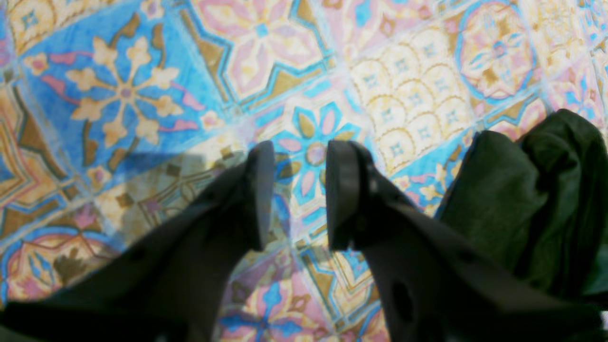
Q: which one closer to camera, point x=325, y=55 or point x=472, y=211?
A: point x=325, y=55
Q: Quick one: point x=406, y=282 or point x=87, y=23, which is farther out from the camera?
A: point x=87, y=23
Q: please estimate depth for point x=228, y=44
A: 0.164 m
